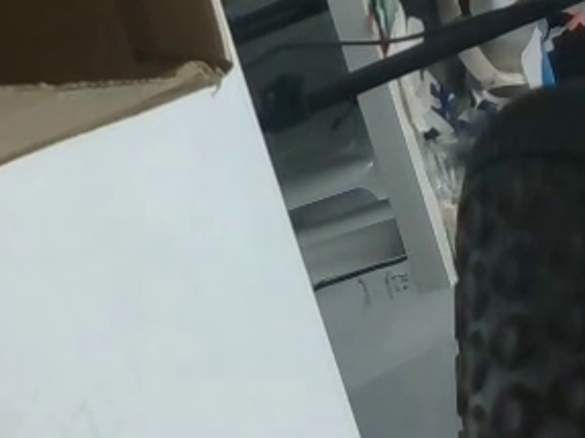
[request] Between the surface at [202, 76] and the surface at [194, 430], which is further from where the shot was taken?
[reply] The surface at [194, 430] sits farther back.
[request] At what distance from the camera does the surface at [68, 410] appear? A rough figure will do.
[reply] 43 centimetres.
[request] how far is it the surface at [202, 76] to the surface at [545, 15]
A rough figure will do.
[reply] Roughly 63 centimetres.
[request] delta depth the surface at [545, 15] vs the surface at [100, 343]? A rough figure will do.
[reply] Estimated 42 centimetres.
